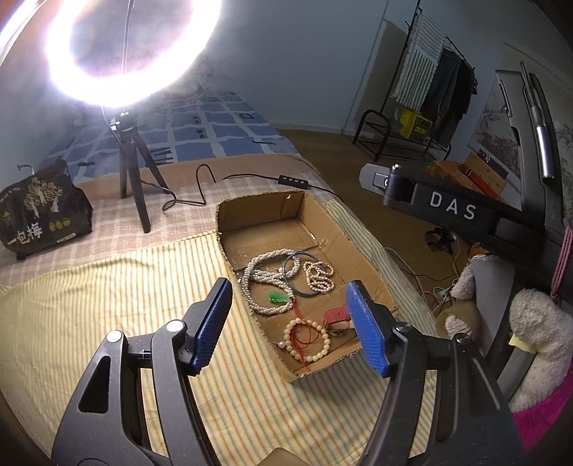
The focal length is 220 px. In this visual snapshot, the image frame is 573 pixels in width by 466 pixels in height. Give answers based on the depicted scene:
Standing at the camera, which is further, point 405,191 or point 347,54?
point 347,54

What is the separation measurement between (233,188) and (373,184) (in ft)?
1.214

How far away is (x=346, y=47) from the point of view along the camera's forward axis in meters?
1.364

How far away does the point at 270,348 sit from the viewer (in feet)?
0.647

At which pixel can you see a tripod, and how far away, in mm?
(136, 172), 295 mm

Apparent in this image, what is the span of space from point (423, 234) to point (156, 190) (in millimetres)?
1266

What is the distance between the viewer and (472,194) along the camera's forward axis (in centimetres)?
6.8

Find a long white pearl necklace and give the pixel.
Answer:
(258,279)

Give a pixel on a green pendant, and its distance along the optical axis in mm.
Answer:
[278,298], 292 mm

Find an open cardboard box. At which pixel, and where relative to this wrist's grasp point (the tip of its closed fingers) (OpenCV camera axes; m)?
[372, 273], offset (0.122, 0.032, 0.165)

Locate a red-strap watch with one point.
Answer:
(336, 317)

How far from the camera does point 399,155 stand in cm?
197.4

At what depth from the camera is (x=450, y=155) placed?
7.791ft

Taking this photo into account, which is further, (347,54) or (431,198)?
(347,54)

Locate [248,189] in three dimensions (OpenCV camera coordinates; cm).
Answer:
(-8.5, -7.9, 46.8)

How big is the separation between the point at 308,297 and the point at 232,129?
68.8cm

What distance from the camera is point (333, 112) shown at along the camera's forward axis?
6.054 feet

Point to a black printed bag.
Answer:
[38,212]

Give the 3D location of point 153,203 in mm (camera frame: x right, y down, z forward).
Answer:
(-266, -45, 381)

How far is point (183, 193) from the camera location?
419 mm

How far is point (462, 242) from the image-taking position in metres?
1.165

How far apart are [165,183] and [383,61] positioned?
2234 millimetres

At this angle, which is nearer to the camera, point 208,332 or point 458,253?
point 208,332
